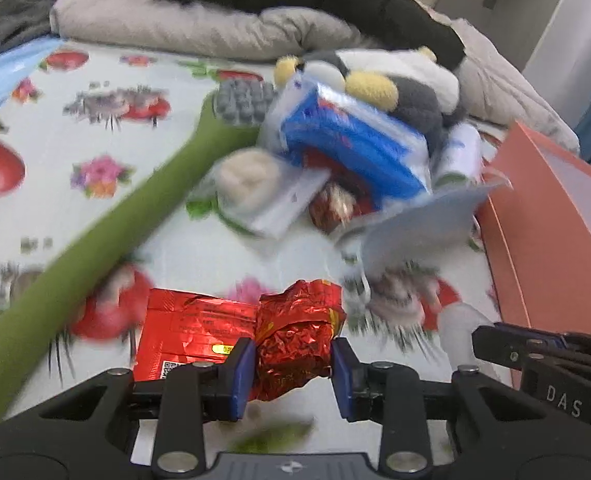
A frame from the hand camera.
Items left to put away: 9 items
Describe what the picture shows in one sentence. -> A black gripper with blue fingertips is at a red foil wrapper above a white cloth with a floral and fruit pattern, with a plush toy, assorted wrappers and a reddish box further back.
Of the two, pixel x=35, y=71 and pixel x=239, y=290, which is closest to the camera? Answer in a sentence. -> Out of pixel x=35, y=71 and pixel x=239, y=290, closest to the camera is pixel x=239, y=290.
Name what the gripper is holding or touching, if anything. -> a crumpled red foil wrapper
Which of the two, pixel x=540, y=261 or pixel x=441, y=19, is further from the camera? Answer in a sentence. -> Of pixel x=540, y=261 and pixel x=441, y=19, the camera is farther from pixel x=441, y=19.
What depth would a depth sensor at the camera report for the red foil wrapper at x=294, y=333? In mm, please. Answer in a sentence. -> The red foil wrapper at x=294, y=333 lies at roughly 152 mm from the camera.
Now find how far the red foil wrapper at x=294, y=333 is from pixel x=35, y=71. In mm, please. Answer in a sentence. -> The direct distance between pixel x=35, y=71 and the red foil wrapper at x=294, y=333 works out to 458 mm.
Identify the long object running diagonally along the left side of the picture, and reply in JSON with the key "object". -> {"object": "long green tube-like object"}
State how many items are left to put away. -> There are 9 items left to put away.
